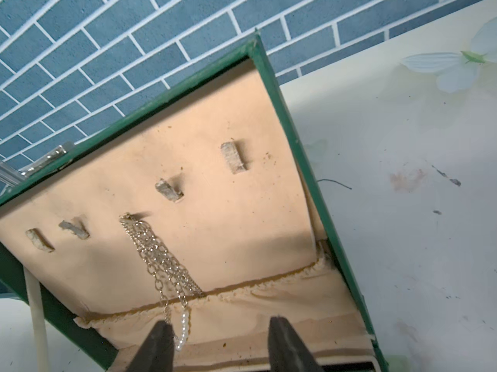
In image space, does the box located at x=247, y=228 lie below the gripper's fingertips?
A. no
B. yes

A

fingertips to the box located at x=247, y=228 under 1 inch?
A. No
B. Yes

A

